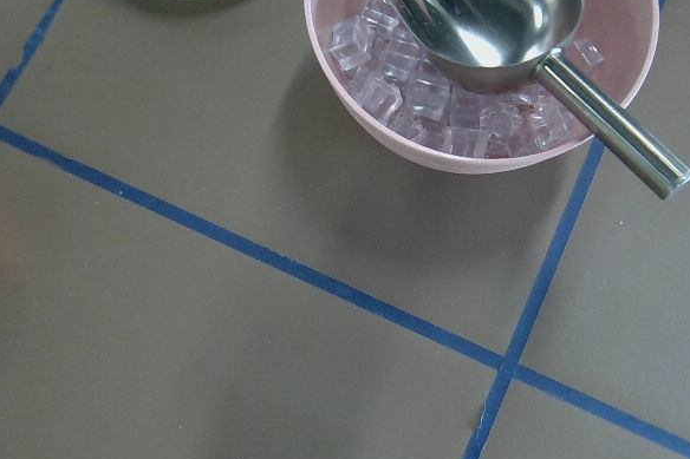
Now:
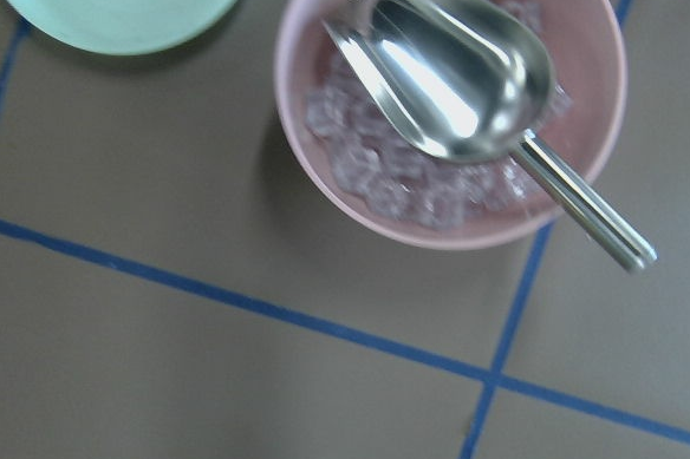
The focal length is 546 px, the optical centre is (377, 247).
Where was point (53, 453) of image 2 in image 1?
[61, 418]
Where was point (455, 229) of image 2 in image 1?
moved
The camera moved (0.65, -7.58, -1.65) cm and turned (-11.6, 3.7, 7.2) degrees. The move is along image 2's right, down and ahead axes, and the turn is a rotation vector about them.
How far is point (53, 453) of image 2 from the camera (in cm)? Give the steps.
Same point in image 1: (61, 418)
Lens distortion: small
With the camera's turn undone = (61, 418) rotated by (11.6, -3.7, -7.2) degrees = (46, 346)
Disparity in y = 346 - 453 = -107 px
Pixels from centre = 346 - 247 = 99 px
Depth = (focal length · move down - pixels from centre · move ahead) / disparity = (546 · (-7.58) - 99 · (-1.65)) / (-107) = (-4138.68 - (-163.35)) / (-107) = -3975.33 / (-107) = 37.2 cm
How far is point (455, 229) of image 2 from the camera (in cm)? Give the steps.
Same point in image 1: it moved, so can't triangulate
Depth ≈ 33.0 cm
